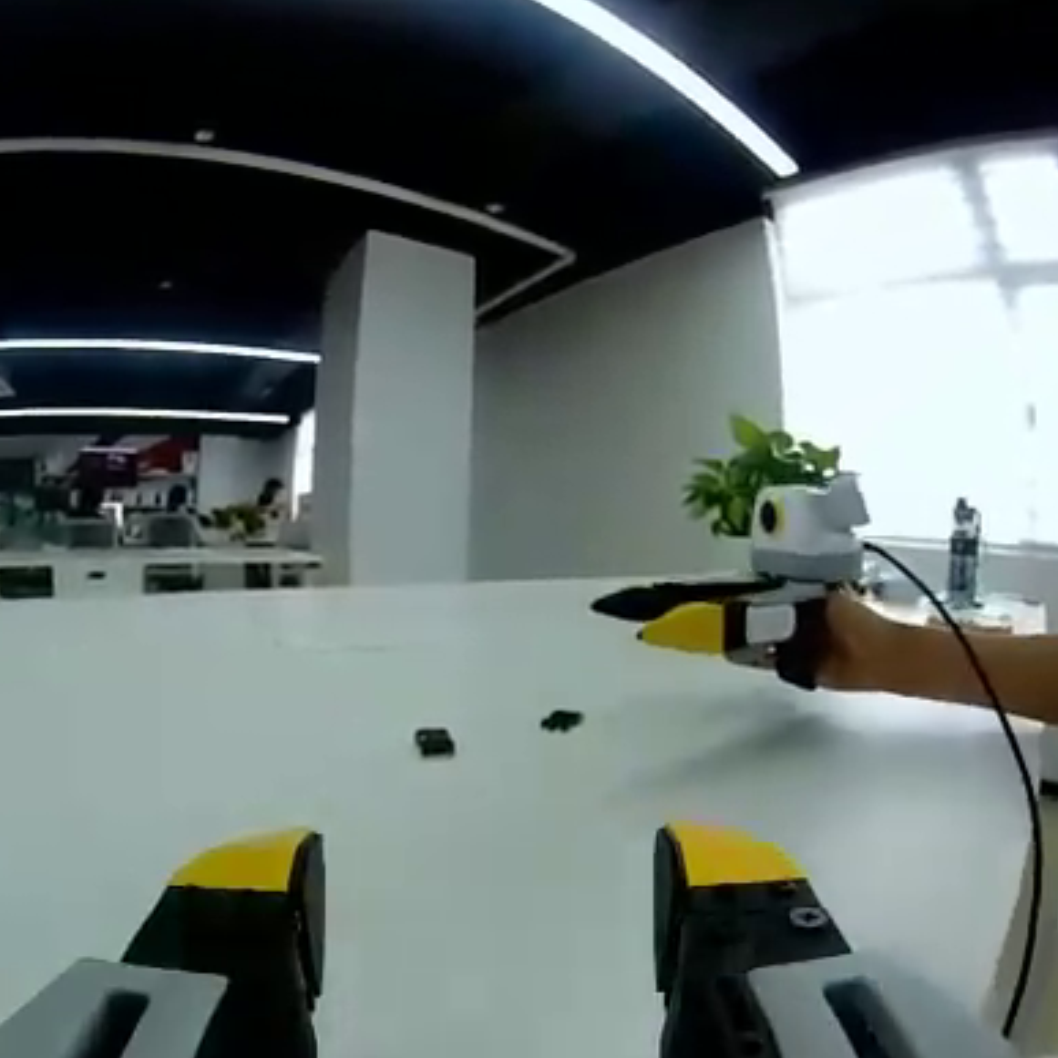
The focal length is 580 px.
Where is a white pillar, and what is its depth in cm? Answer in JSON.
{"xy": [400, 302], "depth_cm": 292.1}
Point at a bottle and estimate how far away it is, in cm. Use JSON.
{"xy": [966, 537], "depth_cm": 93.0}
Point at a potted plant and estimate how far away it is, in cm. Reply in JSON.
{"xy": [723, 493], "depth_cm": 108.3}
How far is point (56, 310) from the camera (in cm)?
322.7
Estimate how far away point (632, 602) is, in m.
0.386
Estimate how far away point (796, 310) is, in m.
2.201
